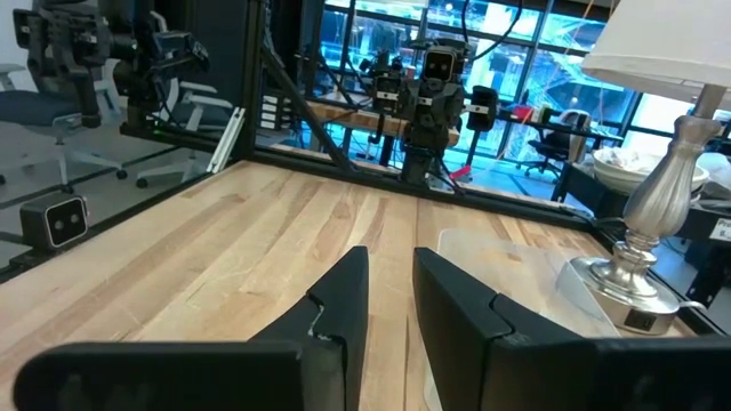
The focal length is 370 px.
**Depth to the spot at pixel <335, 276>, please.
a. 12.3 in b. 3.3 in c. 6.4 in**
b

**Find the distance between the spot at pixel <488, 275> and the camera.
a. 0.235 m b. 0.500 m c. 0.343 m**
b

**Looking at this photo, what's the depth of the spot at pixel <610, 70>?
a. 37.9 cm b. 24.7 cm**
a

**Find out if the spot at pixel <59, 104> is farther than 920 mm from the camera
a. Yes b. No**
a

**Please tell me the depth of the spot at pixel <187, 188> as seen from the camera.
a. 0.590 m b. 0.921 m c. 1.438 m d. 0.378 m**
a

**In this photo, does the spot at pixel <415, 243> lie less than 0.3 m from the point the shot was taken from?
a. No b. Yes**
a

